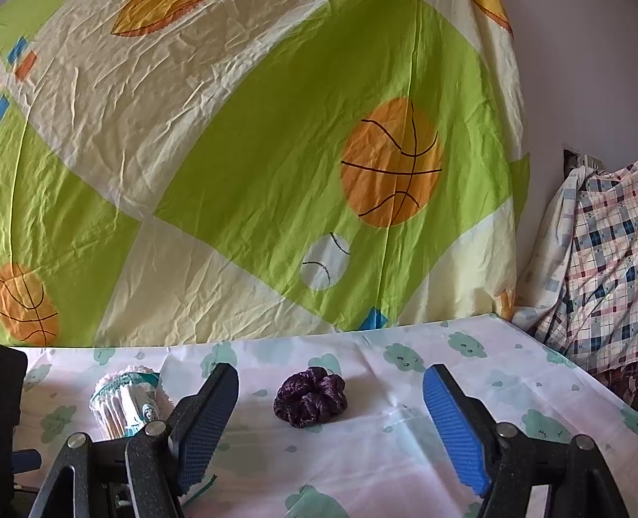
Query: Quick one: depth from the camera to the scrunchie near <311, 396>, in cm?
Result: The camera is separated from the scrunchie near <311, 396> by 23.3cm.
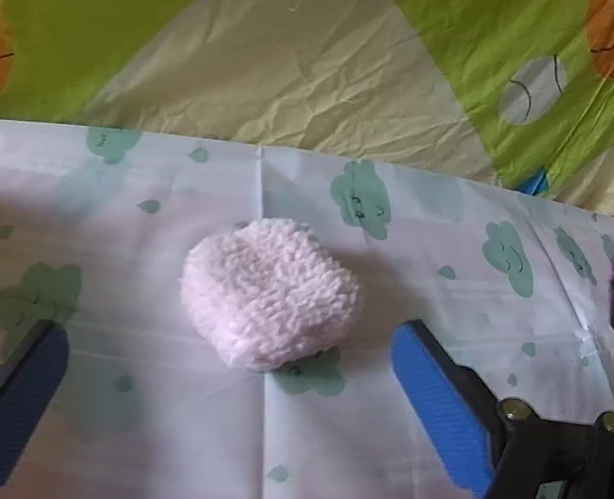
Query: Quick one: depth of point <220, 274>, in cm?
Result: The camera is separated from point <220, 274> by 16.9cm.
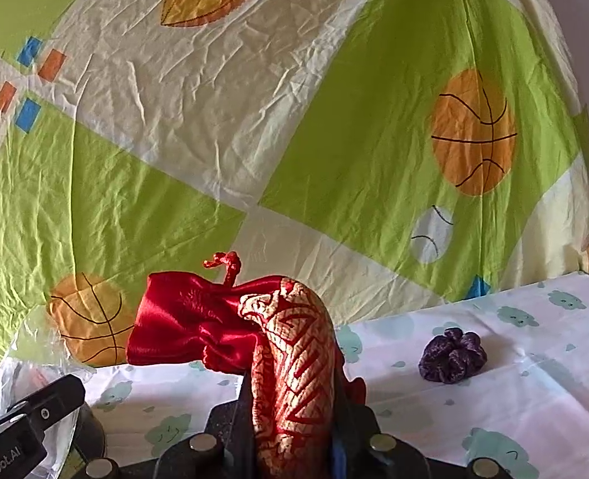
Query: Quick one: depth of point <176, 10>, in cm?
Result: The camera is separated from point <176, 10> by 32.6cm.
